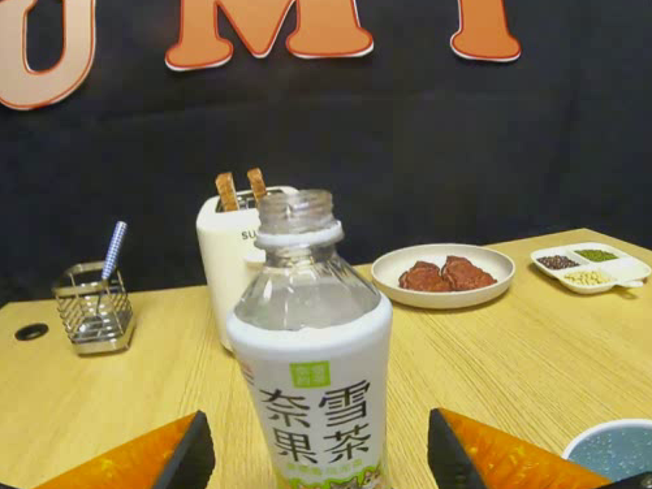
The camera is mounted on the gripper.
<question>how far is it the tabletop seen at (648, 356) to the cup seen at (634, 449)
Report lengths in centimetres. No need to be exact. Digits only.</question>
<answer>26</answer>
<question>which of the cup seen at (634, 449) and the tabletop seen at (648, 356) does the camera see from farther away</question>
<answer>tabletop</answer>
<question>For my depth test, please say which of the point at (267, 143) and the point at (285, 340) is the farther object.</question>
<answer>point at (267, 143)</answer>
